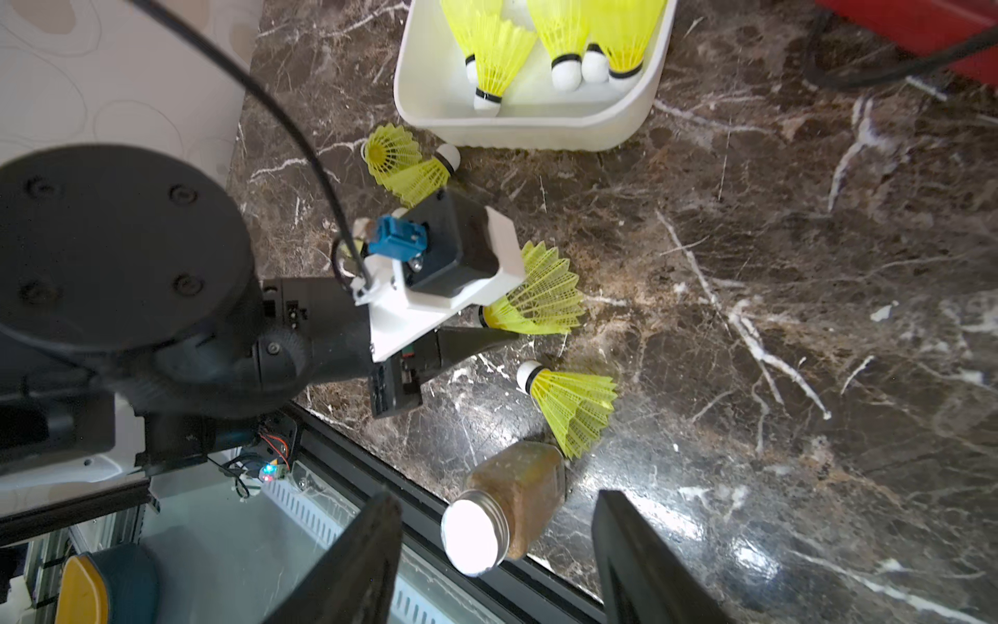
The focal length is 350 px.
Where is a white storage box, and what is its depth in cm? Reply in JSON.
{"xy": [590, 120], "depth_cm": 24.5}
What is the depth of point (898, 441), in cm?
21.0
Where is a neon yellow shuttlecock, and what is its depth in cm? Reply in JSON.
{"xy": [556, 37], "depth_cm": 29.8}
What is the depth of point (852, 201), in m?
0.228
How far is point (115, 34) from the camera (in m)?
0.519
